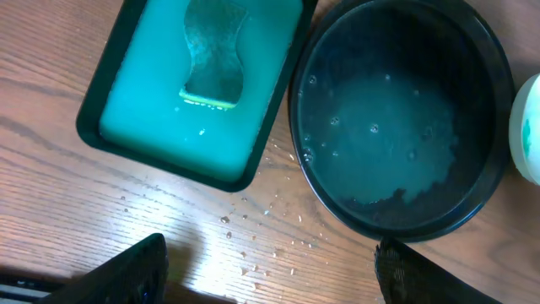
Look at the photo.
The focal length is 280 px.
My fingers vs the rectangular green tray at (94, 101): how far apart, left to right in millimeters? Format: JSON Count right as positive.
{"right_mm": -184}
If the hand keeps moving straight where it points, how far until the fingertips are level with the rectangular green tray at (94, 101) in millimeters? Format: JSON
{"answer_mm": 206}
